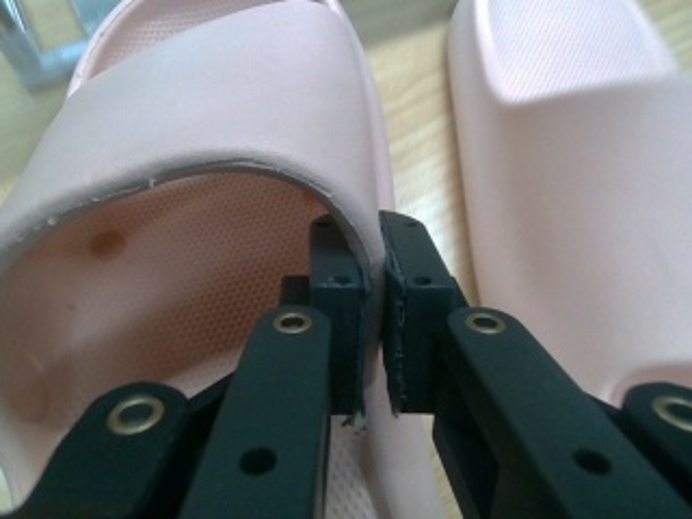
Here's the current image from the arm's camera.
### From the camera, how far is the spot at column 602, row 63?
The depth is 192 millimetres.

### For this image, determine the depth of the spot at column 424, row 163.
199 millimetres from the camera.

### What's the z-distance of the spot at column 349, row 232 from the camera?
Around 93 millimetres.

### Let me know the depth of the spot at column 548, row 178.
It's 141 millimetres away.

